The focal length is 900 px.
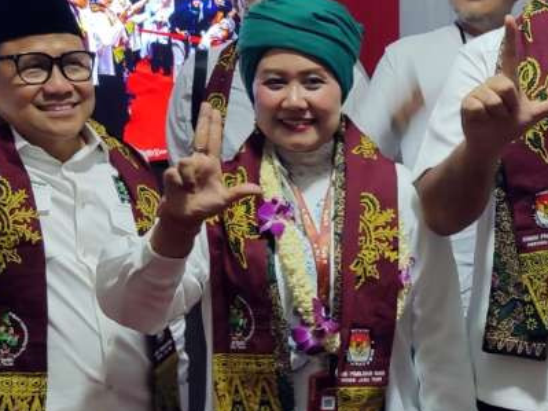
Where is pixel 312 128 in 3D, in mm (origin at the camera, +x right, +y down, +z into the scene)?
(76, -147, 1735)

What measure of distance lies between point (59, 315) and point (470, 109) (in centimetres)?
97

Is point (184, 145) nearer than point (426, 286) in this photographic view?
No

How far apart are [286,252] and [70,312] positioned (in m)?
0.49

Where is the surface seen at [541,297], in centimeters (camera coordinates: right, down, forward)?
(49, 17, 160)

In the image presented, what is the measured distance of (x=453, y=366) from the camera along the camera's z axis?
166 centimetres

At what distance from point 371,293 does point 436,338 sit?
155mm

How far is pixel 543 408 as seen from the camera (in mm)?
1626

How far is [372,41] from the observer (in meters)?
4.27

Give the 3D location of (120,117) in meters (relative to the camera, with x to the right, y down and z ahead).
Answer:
(-0.61, -0.36, 3.85)

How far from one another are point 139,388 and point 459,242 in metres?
1.04

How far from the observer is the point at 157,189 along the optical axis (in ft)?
6.89

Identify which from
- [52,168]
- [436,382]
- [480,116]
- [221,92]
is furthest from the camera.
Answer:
[221,92]

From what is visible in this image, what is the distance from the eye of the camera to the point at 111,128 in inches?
150

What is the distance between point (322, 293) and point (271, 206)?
0.61ft

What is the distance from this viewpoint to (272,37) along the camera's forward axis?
1.71 meters

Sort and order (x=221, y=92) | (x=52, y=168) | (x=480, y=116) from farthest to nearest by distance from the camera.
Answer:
(x=221, y=92), (x=52, y=168), (x=480, y=116)

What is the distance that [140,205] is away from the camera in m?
1.99

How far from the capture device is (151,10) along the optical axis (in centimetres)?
379

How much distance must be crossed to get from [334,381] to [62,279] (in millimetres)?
609

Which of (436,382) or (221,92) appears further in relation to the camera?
(221,92)

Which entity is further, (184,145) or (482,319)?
(184,145)

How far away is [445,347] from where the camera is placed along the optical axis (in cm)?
167
